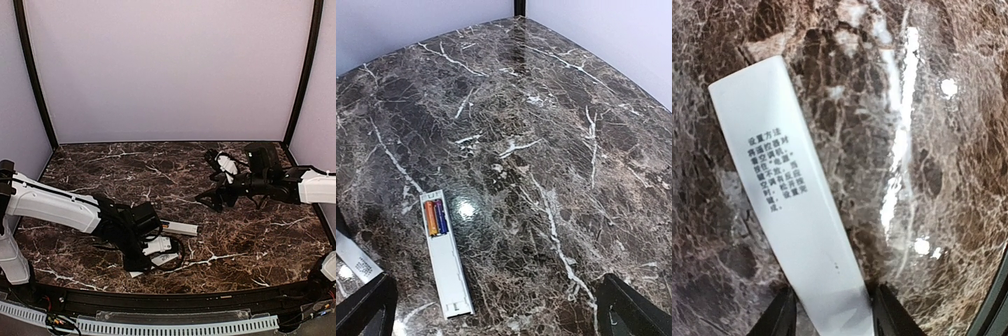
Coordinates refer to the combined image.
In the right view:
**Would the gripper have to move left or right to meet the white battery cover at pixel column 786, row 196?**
The side of the gripper that the white battery cover at pixel column 786, row 196 is on is the left.

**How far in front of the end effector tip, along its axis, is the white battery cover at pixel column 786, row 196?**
Projected onto the approach axis, the distance from the fingertips to the white battery cover at pixel column 786, row 196 comes to 0.9 cm.

